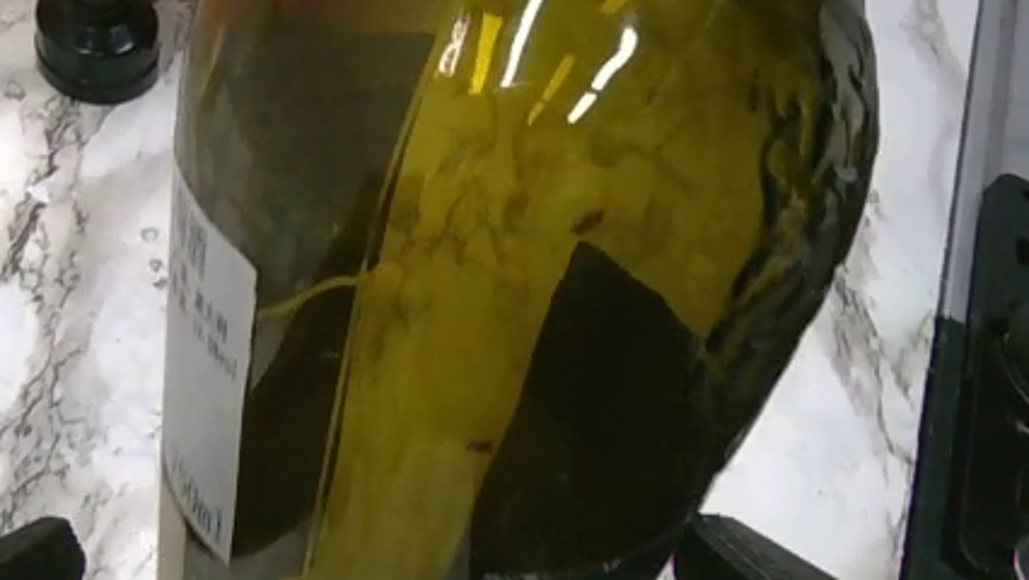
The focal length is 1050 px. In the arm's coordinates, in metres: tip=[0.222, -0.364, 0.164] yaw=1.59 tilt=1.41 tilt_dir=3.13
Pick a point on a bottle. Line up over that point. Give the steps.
Bottle: pixel (457, 370)
Spot straight below the gripper: (373, 541)
Error right in the image ≈ -0.003 m
Error up in the image ≈ -0.008 m, after correcting for the viewing angle (in raw pixels, the point is above the landing spot)
Image right, in the arm's axes = (cos(yaw), sin(yaw)) = (cos(1.59), sin(1.59)) = (-0.019, 1.000)
Image up, in the arm's axes = (-sin(yaw), cos(yaw)) = (-1.000, -0.019)
Move = error right × image right + error up × image up = -0.003 × (-0.019, 1.000) + (-0.008) × (-1.000, -0.019) = (0.008, -0.003) m
Goal = tip + move = (0.222, -0.364) + (0.008, -0.003) = (0.230, -0.367) m
Distance to move = √(0.008² + (-0.003)²) = 0.009 m
Lined up already (within 0.02 m)? 0.009 < 0.02, so yes
